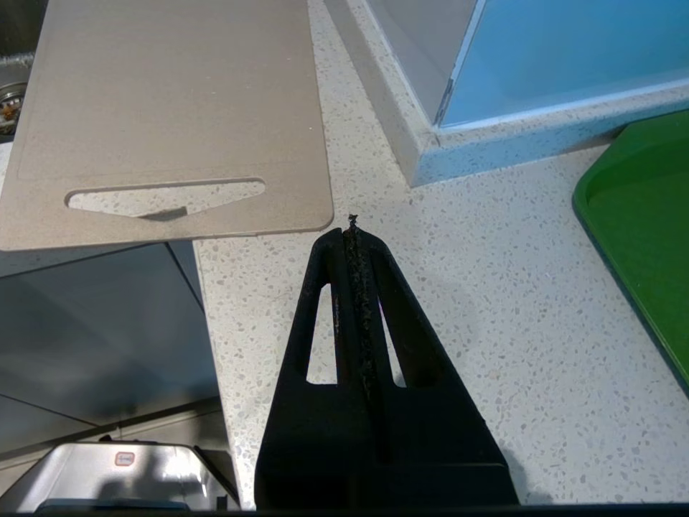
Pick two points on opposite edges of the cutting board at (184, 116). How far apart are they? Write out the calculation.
Physical span ≈ 25.4 cm
Endpoints: (18, 126), (321, 108)
Span in pixels = √((321 - 18)² + (126 - 108)²) = 304 px
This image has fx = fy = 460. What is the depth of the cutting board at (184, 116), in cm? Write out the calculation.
Distance from the camera = focal length · physical span / span in pixels = 460 · 25.4 / 304 = 38.4 cm
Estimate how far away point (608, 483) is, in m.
0.27
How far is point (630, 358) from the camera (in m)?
0.30
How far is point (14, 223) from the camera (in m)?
0.34
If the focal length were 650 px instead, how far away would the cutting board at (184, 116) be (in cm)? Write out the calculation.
Distance from the camera = focal length · physical span / span in pixels = 650 · 25.4 / 304 = 54.3 cm
